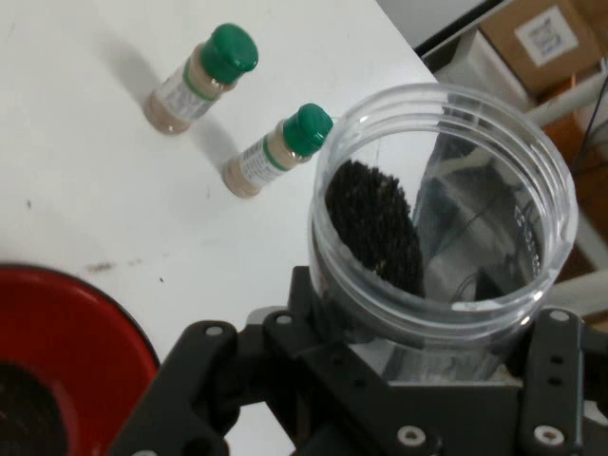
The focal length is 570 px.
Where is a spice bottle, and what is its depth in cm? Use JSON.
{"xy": [210, 73], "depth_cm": 40.2}
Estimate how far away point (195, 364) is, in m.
0.12
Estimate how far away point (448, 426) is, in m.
0.10
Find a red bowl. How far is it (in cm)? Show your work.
Pixel: (66, 332)
Edges: (33, 374), (122, 308)
Apparent span = √((122 − 33)² + (374 − 308)²) = 111 px
Actual span ≈ 6.1 cm
Distance = focal length × actual span ÷ apparent span = 570 × 6.1 ÷ 111 = 31.3 cm
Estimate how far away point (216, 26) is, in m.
0.54
